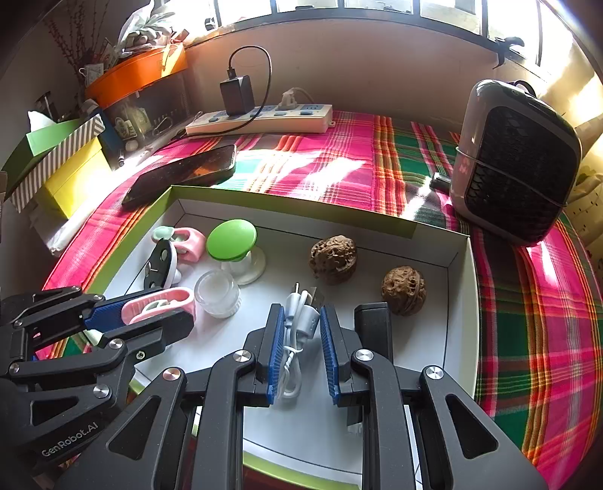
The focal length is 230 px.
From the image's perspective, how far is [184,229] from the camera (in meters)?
0.162

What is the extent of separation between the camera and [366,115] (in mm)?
347

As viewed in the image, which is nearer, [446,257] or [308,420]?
[308,420]

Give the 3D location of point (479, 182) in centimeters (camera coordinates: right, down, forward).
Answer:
(14.2, -5.6, 13.7)

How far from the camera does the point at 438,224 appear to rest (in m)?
0.172

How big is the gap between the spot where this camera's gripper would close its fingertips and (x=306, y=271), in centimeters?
3.5

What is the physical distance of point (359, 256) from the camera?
0.157m

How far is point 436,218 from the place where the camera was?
176 millimetres

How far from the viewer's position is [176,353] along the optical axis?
0.124m

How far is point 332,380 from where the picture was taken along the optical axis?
0.240ft

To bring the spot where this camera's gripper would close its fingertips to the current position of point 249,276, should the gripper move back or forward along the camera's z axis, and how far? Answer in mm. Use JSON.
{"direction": "forward", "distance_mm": 24}

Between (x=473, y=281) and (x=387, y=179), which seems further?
(x=387, y=179)

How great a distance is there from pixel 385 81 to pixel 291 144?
251 millimetres

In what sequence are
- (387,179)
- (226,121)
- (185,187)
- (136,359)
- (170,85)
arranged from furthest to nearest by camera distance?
(170,85), (226,121), (387,179), (185,187), (136,359)

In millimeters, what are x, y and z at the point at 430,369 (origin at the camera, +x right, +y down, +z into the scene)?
(46, 42, 65)

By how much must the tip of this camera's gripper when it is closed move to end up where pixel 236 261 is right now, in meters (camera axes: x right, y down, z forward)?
(-0.042, -0.031, 0.015)

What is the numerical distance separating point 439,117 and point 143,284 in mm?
519

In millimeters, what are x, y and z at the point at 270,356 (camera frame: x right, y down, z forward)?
(-11, 38, 79)

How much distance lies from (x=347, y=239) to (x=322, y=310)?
0.045m

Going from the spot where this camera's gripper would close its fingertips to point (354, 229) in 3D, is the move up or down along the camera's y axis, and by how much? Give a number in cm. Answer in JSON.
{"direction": "up", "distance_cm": 5.2}

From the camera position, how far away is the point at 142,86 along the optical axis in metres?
0.293

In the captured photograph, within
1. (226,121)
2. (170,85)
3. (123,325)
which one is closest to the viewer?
(123,325)

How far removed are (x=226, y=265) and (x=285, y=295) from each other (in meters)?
0.044

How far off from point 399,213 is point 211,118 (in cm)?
36.1

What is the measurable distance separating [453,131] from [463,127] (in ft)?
0.876

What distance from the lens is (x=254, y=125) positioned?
0.314 metres
